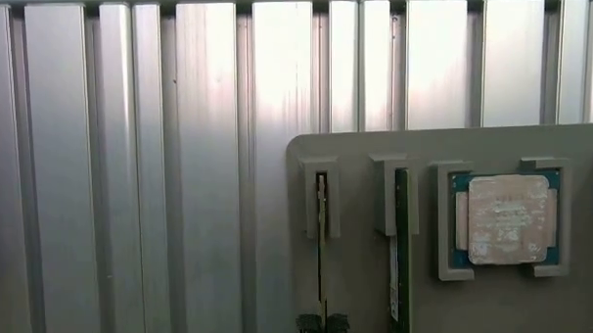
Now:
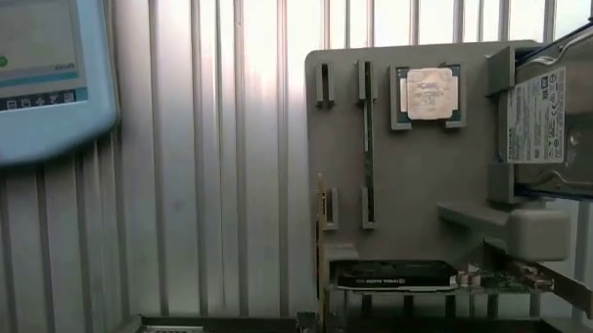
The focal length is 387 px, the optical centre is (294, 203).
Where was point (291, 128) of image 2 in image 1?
[261, 264]
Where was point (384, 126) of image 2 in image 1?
[423, 268]
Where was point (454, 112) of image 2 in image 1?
[550, 251]
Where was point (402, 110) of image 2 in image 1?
[459, 246]
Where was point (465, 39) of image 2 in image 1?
[561, 116]
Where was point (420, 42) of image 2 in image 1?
[485, 120]
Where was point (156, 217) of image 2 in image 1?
out of view
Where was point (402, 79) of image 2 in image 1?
[460, 194]
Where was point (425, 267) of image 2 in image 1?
out of view
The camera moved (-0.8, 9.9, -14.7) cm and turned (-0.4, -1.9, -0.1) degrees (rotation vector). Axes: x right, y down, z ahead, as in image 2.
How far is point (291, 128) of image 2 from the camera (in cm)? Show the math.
Match in image 1: (261, 264)
Lens distortion: small
Corrected for the turn = (261, 264) rotated by (0.4, 1.9, 0.1) degrees = (274, 261)
Shift in y = 261 − 128 = 133 px
Pixels from centre = 261 − 203 = 58 px
Depth = (focal length × move down − pixels from centre × move ahead) / shift = (387 × 9.9 − 58 × (-14.7)) / 133 = (3831.3 − (-852.6)) / 133 = 4683.9 / 133 = 35.2 cm
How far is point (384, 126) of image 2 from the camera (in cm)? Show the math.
Match in image 1: (423, 268)
Lens distortion: small
Corrected for the turn = (423, 268) rotated by (0.4, 1.9, 0.1) degrees = (437, 266)
Shift in y = 266 − 126 = 140 px
Pixels from centre = 266 − 203 = 63 px
Depth = (focal length × move down − pixels from centre × move ahead) / shift = (387 × 9.9 − 63 × (-14.7)) / 140 = (3831.3 − (-926.1)) / 140 = 4757.4 / 140 = 34.0 cm
